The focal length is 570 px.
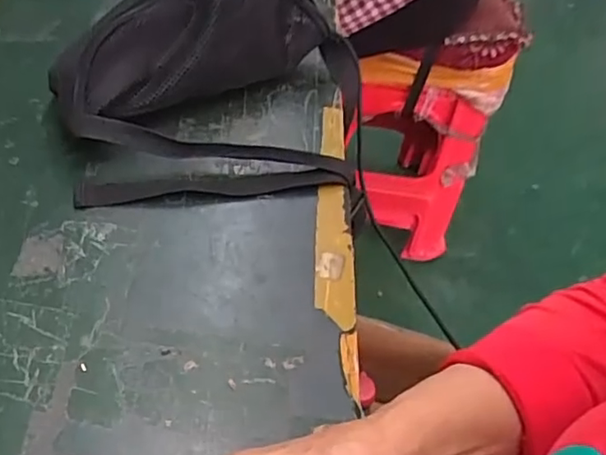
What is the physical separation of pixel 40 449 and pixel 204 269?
0.588ft

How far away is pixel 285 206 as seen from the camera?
1.626 ft

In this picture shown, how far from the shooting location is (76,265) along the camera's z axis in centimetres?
40.7

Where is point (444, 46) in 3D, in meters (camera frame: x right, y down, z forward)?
(0.226, -0.307, 1.149)

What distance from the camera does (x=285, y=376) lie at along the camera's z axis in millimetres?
378

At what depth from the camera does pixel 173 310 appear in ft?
1.301

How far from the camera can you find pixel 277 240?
461 millimetres

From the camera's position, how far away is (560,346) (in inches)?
14.04

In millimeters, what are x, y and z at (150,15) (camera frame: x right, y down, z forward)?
(-134, -181, 502)

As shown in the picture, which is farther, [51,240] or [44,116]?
[44,116]

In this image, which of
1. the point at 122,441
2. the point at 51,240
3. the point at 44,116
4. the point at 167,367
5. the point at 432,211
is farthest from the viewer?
the point at 432,211

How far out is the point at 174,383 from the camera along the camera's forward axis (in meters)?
0.357

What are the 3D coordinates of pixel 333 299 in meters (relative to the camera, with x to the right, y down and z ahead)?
(0.019, 0.054, 0.431)

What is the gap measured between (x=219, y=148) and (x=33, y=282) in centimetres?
19.5

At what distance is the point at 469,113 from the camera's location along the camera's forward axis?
1228 millimetres

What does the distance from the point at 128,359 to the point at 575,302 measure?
0.906 ft

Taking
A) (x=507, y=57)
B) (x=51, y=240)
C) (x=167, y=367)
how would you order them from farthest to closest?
(x=507, y=57), (x=51, y=240), (x=167, y=367)

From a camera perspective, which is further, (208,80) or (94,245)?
(208,80)

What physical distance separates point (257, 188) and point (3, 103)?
0.854ft

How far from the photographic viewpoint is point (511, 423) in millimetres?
327

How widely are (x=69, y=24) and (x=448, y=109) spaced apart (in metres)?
0.801

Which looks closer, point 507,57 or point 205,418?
point 205,418

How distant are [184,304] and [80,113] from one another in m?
0.193
